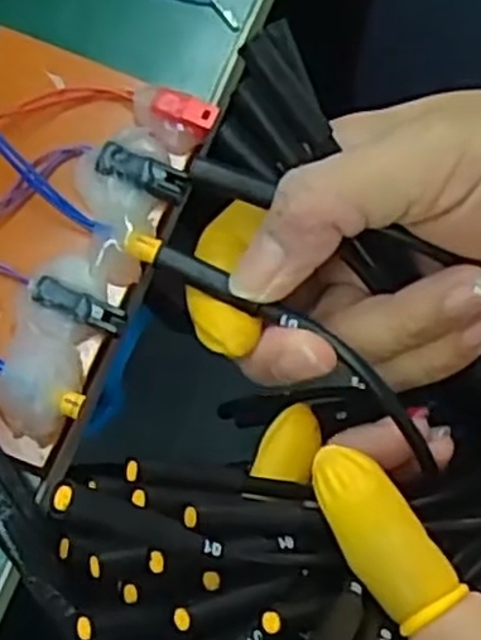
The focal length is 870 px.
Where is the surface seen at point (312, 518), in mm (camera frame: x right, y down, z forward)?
(19, 53, 227)

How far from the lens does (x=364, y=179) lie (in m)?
0.222

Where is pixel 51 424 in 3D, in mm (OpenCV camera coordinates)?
(-51, 28, 230)

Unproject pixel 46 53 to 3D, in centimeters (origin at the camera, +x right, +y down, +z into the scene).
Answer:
(-5.9, -8.0, 26.9)

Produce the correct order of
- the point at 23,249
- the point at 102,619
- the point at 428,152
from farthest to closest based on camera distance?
the point at 23,249 > the point at 428,152 > the point at 102,619

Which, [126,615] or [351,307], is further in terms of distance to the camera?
[351,307]

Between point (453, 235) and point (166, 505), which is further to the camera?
point (453, 235)

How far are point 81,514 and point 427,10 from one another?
331 millimetres

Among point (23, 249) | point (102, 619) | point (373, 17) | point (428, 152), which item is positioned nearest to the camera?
point (102, 619)

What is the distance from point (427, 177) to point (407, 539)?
0.091 metres

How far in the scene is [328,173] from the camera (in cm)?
22.3

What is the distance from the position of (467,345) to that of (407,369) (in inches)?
0.71

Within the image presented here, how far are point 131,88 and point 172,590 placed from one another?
14.8 centimetres

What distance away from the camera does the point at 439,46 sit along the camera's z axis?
426 millimetres

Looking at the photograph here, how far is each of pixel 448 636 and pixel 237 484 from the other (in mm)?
66

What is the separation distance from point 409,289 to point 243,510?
78mm

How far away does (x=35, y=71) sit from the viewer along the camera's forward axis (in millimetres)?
268

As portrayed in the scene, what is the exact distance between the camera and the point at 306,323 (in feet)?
0.779

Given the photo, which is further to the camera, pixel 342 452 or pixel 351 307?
pixel 351 307

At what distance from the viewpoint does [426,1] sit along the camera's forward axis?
425 millimetres

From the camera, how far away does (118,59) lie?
11.48 inches

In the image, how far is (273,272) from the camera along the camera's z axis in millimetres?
233

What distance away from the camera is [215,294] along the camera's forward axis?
0.799 feet
